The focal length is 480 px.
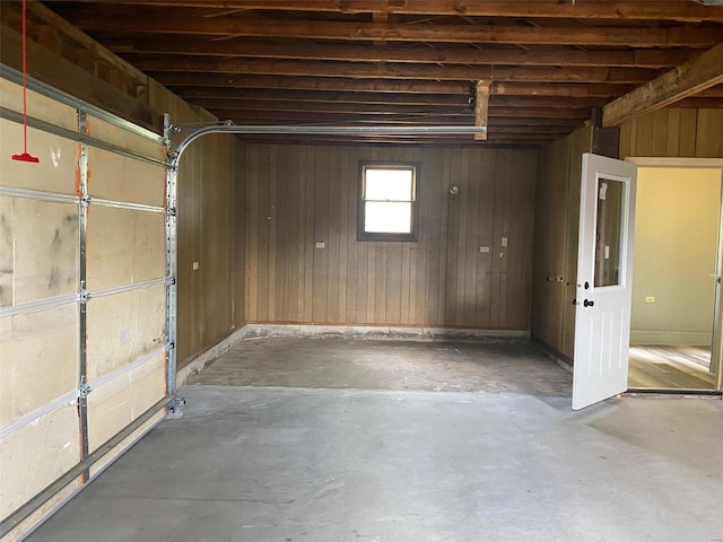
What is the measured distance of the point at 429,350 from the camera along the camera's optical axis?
6.00 m

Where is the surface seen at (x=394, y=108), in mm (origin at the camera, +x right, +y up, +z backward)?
(323, 1573, -4645)

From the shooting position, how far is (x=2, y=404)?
6.45ft

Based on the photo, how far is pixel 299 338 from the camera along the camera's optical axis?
663cm

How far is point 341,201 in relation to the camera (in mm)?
6629

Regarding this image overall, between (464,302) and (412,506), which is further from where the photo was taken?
(464,302)

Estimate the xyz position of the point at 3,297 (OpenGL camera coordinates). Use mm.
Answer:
(-1468, -109, -1965)

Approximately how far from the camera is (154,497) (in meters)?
2.48

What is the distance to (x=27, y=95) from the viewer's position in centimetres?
206

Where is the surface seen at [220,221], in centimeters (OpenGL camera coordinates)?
(-161, 56, -548)

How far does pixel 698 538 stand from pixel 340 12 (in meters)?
3.37

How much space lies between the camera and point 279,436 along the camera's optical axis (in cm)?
327

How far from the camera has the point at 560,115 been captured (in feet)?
15.5

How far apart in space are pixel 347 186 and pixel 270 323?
7.21 ft

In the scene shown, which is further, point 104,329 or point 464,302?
point 464,302

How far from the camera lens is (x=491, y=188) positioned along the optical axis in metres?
6.55

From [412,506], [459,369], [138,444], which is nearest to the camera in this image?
[412,506]

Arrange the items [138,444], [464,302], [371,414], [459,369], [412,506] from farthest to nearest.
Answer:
[464,302] → [459,369] → [371,414] → [138,444] → [412,506]

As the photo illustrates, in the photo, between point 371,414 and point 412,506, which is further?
point 371,414

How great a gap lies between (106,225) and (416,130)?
206cm

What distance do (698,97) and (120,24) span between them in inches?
179

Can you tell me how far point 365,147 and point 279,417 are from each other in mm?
4109

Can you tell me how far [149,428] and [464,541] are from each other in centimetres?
226
